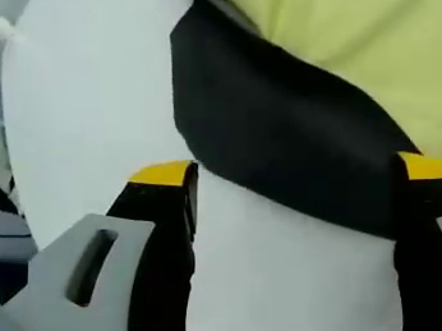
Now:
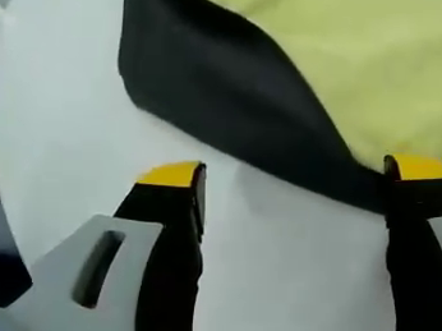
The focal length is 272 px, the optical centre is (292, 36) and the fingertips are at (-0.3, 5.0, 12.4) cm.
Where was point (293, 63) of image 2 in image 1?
[393, 123]
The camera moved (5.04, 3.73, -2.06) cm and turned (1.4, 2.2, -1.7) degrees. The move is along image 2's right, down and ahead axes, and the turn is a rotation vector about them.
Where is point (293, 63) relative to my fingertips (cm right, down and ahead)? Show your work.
Match in image 1: (393, 123)
Lens distortion: too large to triangulate
Depth ~ 15.9 cm
Right of the camera = (x - centre x) * depth / focal length = (293 - 292) * 15.9 / 272 = 0.1 cm
Down from the camera = (y - centre y) * depth / focal length = (63 - 36) * 15.9 / 272 = 1.6 cm
From the fingertips = (right, down, depth) - fingertips = (0.1, 1.6, 15.9) - (-0.3, 5.0, 12.4) = (0.4, -3.4, 3.5) cm
Would the fingertips close on that exact spot? no
